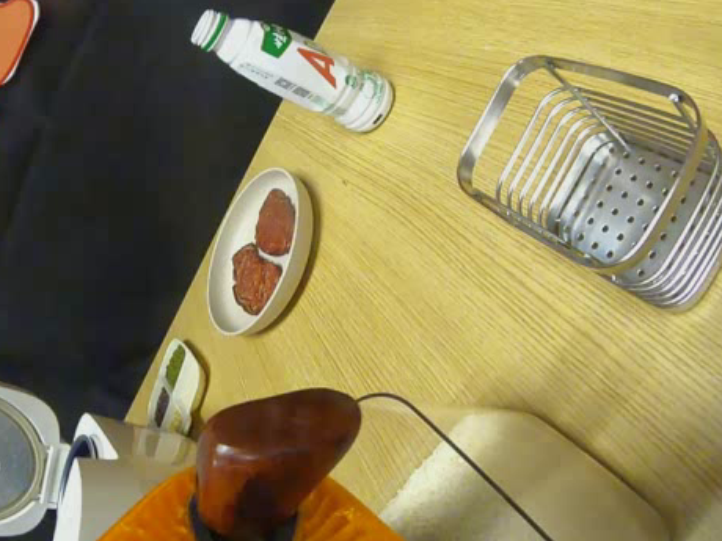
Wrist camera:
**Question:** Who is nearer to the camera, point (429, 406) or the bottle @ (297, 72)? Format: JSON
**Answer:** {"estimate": "point (429, 406)"}

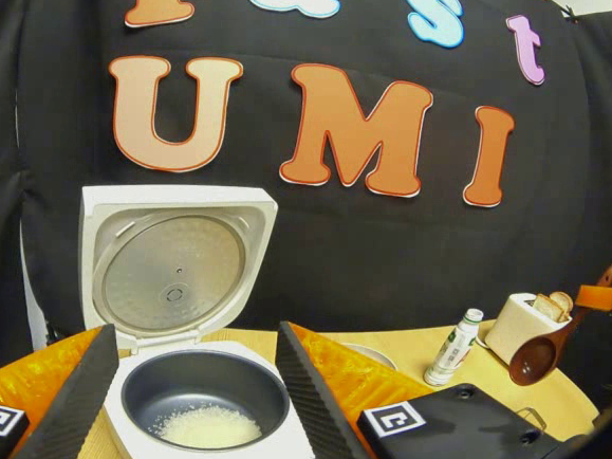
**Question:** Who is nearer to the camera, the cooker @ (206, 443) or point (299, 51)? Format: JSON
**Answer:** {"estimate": "cooker @ (206, 443)"}

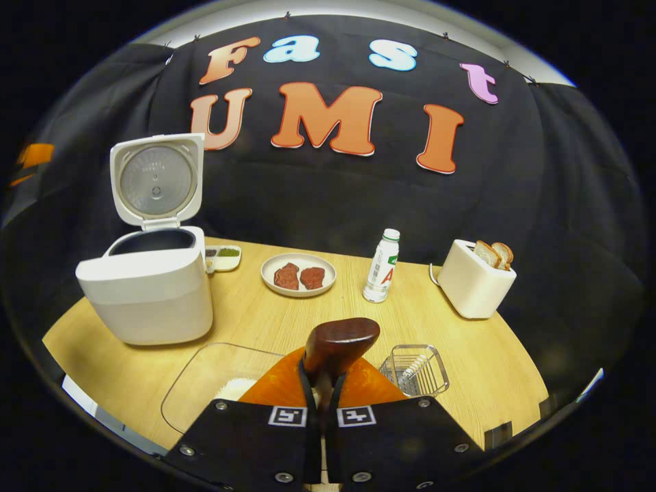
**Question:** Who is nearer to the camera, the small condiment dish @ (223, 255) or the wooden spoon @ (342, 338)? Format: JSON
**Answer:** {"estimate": "wooden spoon"}

